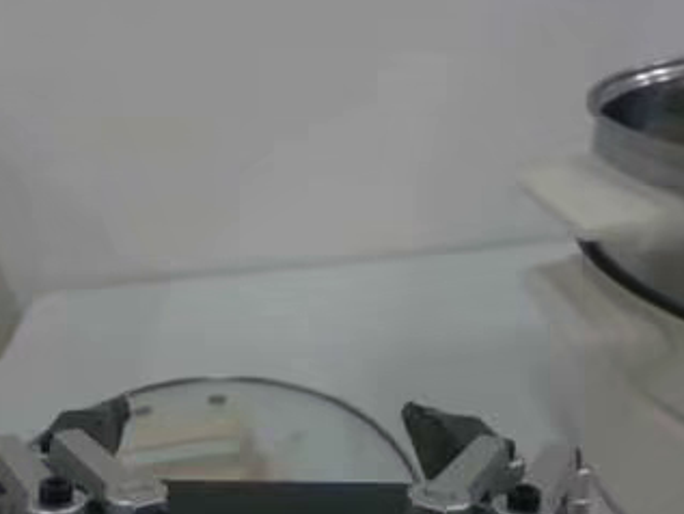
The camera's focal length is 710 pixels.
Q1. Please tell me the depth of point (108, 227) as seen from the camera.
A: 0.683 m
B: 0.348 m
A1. A

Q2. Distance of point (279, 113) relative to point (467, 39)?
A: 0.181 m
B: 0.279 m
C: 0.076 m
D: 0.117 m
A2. A

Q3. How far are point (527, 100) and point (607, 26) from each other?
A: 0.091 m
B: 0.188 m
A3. A

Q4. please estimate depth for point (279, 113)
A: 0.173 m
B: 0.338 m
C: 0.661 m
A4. C

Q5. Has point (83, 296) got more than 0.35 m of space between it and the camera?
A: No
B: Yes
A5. B

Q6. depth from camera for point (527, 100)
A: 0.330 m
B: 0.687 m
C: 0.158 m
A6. B

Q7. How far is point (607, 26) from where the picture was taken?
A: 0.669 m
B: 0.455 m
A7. A

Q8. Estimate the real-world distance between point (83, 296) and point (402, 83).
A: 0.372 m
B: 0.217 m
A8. A

